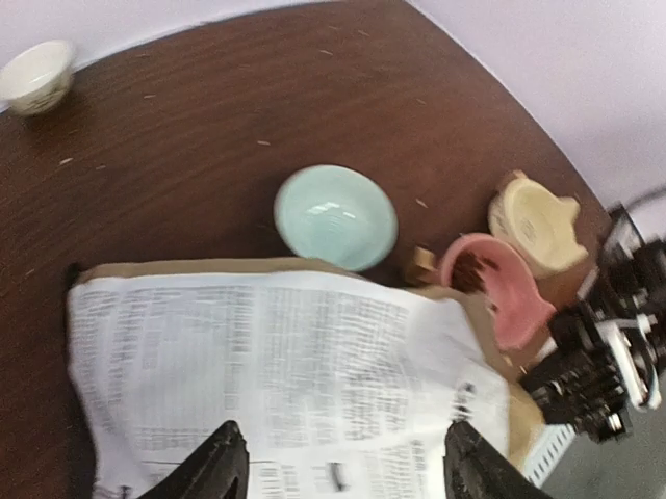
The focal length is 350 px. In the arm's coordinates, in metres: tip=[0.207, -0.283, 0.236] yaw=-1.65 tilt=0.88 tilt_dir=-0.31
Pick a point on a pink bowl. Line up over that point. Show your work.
Pink bowl: pixel (512, 291)
Spot straight below the gripper: (299, 424)
Offset right in the picture ≈ 0.257 m
Offset up in the picture ≈ 0.134 m
Picture right, in the arm's axes = (cos(yaw), sin(yaw)) = (cos(-1.65), sin(-1.65)) = (-0.079, -0.997)
Picture up, in the arm's axes = (-sin(yaw), cos(yaw)) = (0.997, -0.079)
Move = offset right * picture right + offset up * picture up = 0.257 * (-0.079, -0.997) + 0.134 * (0.997, -0.079) = (0.113, -0.267) m
New position = tip + move = (0.207, -0.283) + (0.113, -0.267) = (0.320, -0.550) m
Distance to move = sqrt(0.113^2 + (-0.267)^2) = 0.290 m
Lined up before moving (within 0.02 m)? 0.290 >= 0.02, so no
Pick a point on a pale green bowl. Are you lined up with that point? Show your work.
Pale green bowl: pixel (336, 217)
Spot straight below the gripper: (299, 424)
Offset right in the picture ≈ 0.043 m
Offset up in the picture ≈ 0.195 m
Picture right, in the arm's axes = (cos(yaw), sin(yaw)) = (cos(-1.65), sin(-1.65)) = (-0.079, -0.997)
Picture up, in the arm's axes = (-sin(yaw), cos(yaw)) = (0.997, -0.079)
Move = offset right * picture right + offset up * picture up = 0.043 * (-0.079, -0.997) + 0.195 * (0.997, -0.079) = (0.191, -0.058) m
New position = tip + move = (0.207, -0.283) + (0.191, -0.058) = (0.398, -0.341) m
Distance to move = sqrt(0.191^2 + (-0.058)^2) = 0.200 m
Lined up (within 0.02 m)? 0.200 >= 0.02, so no
